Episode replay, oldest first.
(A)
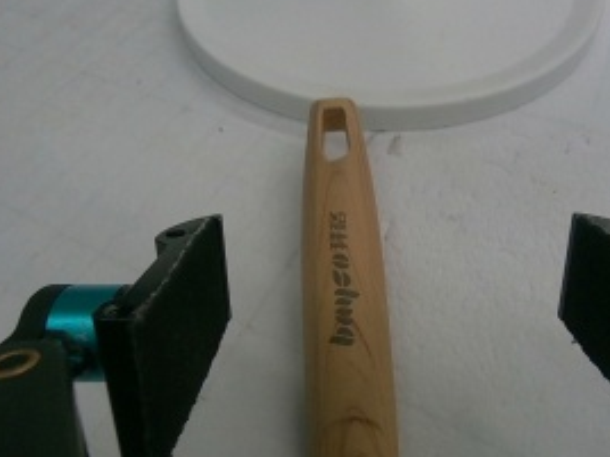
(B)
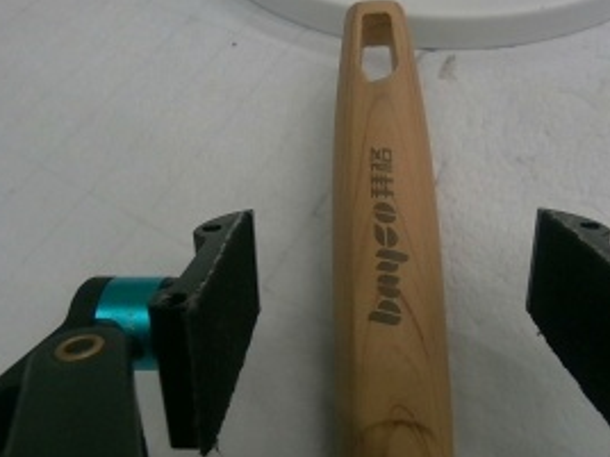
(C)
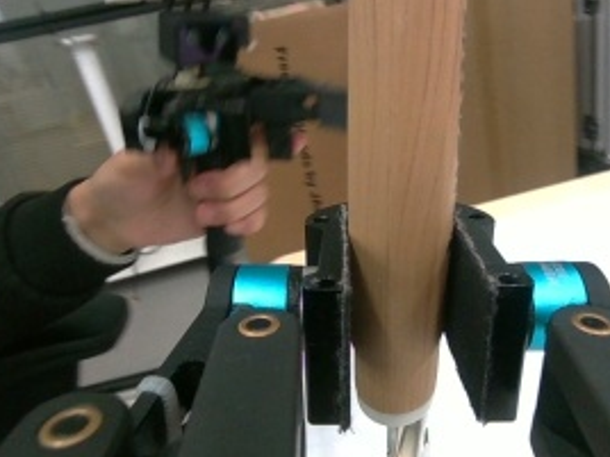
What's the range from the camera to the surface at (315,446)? about 32.0 cm
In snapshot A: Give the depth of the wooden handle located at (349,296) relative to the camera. about 13.0 cm
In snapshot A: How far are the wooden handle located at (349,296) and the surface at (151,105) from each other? about 13.5 cm
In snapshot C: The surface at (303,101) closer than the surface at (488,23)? yep
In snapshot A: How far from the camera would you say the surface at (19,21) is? about 26.4 cm
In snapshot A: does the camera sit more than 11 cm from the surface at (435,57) yep
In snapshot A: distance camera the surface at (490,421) about 12.8 cm
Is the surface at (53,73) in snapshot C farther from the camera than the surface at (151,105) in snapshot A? yep
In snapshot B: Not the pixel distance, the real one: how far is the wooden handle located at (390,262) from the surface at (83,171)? about 9.6 cm
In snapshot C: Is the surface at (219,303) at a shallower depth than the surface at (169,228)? yep
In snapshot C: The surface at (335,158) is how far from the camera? about 195.2 cm
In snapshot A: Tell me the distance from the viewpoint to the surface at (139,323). about 6.7 cm
